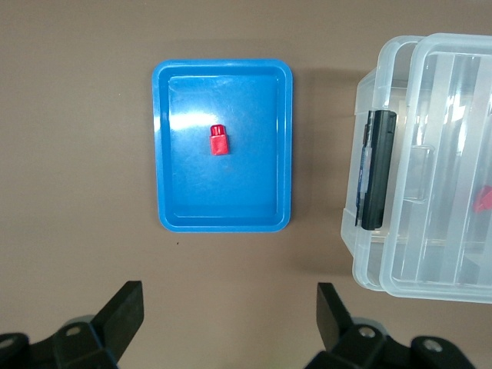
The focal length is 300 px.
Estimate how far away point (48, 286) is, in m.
0.650
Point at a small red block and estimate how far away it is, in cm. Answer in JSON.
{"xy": [219, 141], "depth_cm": 56.9}
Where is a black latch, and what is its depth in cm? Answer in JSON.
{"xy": [377, 170], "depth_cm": 43.6}
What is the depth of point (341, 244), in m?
0.637
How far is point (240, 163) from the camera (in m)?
0.609
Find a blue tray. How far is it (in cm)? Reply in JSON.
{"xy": [254, 184], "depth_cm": 61.6}
